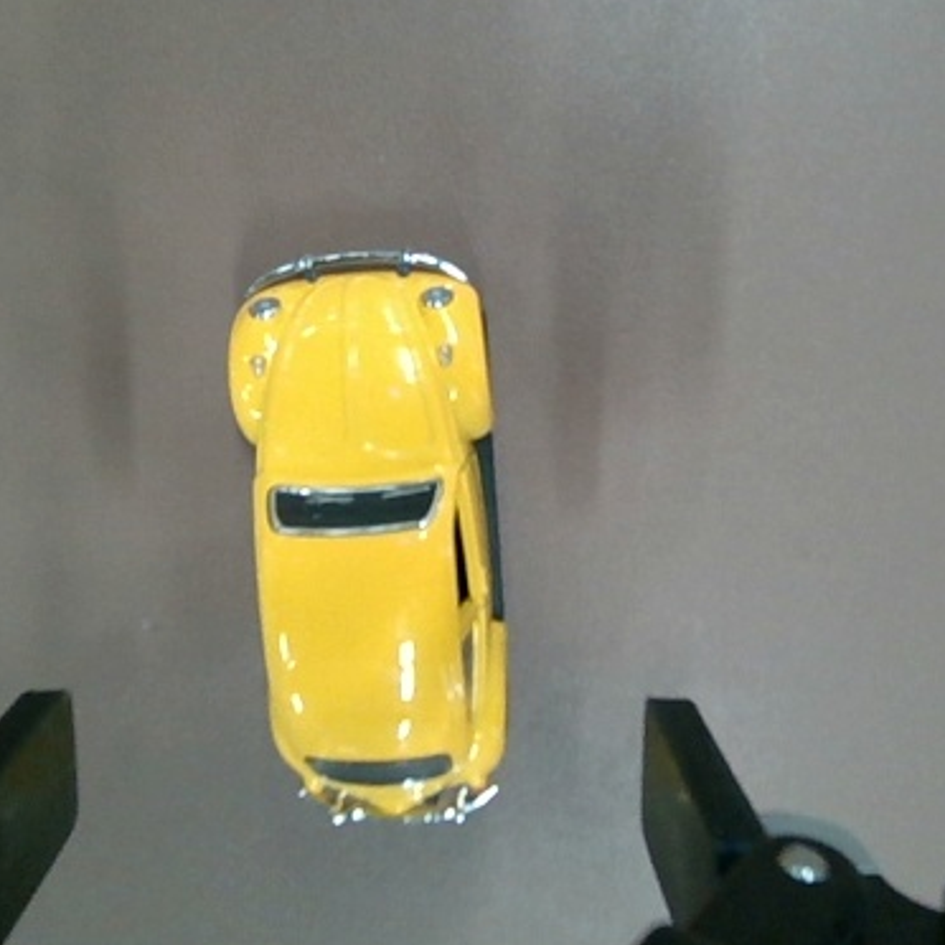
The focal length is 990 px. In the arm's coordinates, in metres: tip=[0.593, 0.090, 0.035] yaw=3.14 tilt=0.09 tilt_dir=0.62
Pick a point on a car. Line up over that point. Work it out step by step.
Car: pixel (372, 567)
Where the gripper would land: (369, 716)
Error right in the picture: about 0.001 m
Error up in the picture: about 0.026 m
Picture right, in the arm's axes = (cos(yaw), sin(yaw)) = (cos(3.14), sin(3.14)) = (-1.000, 0.002)
Picture up, in the arm's axes = (-sin(yaw), cos(yaw)) = (-0.002, -1.000)
Move = error right * picture right + error up * picture up = 0.001 * (-1.000, 0.002) + 0.026 * (-0.002, -1.000) = (-0.001, -0.026) m
Target = tip + move = (0.593, 0.090) + (-0.001, -0.026) = (0.592, 0.064) m
Length of the move = sqrt((-0.001)^2 + (-0.026)^2) = 0.026 m
Already lined up (within 0.02 m)? 0.026 >= 0.02, so no
